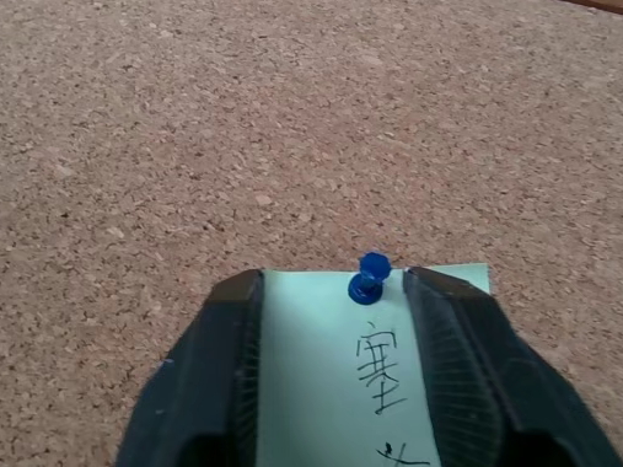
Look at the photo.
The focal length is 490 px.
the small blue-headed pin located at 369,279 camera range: 0.10 m
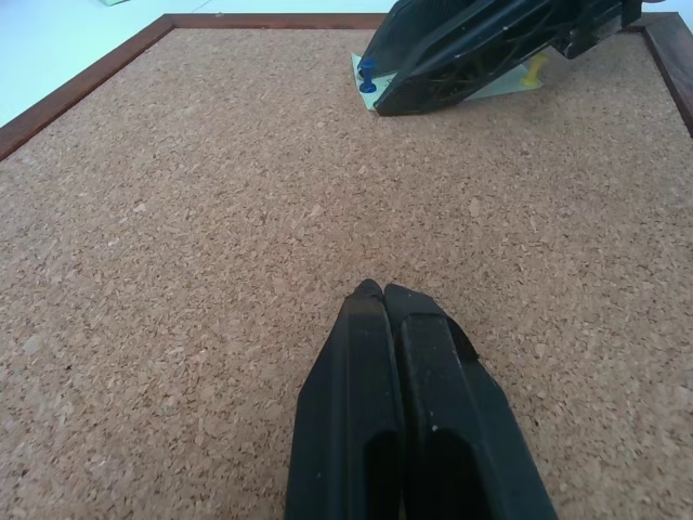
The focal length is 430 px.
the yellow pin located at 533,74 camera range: 0.18 m
